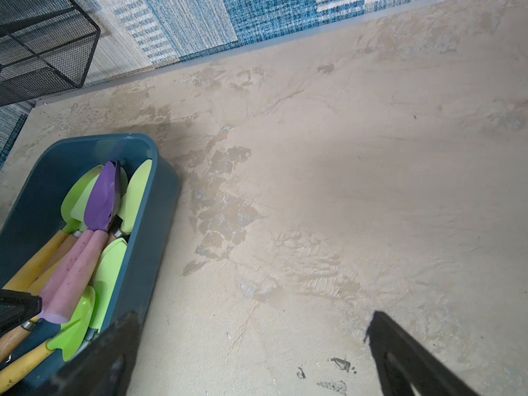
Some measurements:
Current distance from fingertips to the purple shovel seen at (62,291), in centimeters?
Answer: ~27.5 cm
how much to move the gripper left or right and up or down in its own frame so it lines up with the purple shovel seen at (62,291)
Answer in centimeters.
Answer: 21.4 cm left, then 11.9 cm down
